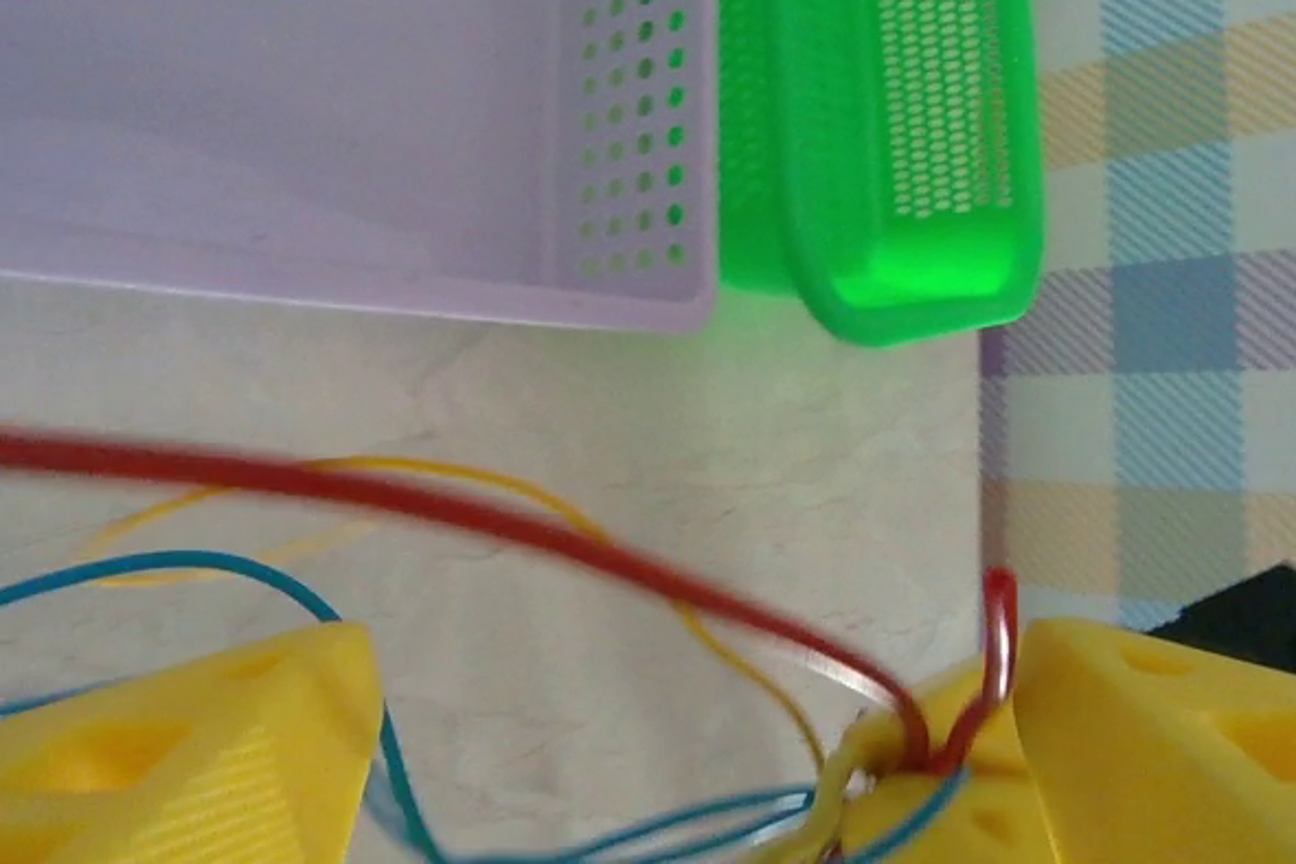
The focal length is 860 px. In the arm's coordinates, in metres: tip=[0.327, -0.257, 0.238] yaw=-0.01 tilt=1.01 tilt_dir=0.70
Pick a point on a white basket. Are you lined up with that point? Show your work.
White basket: pixel (334, 58)
Where the gripper would land if lowered straight down: (77, 542)
Error right in the image ≈ 0.060 m
Error up in the image ≈ 0.156 m
Image right, in the arm's axes = (cos(yaw), sin(yaw)) = (cos(-0.01), sin(-0.01)) = (1.000, -0.010)
Image up, in the arm's axes = (-sin(yaw), cos(yaw)) = (0.010, 1.000)
Move = error right × image right + error up × image up = 0.060 × (1.000, -0.010) + 0.156 × (0.010, 1.000) = (0.062, 0.155) m
Target = tip + move = (0.327, -0.257) + (0.062, 0.155) = (0.389, -0.102) m
Distance to move = √(0.062² + 0.155²) = 0.167 m
Lined up (within 0.02 m)? 0.167 ≥ 0.02, so no
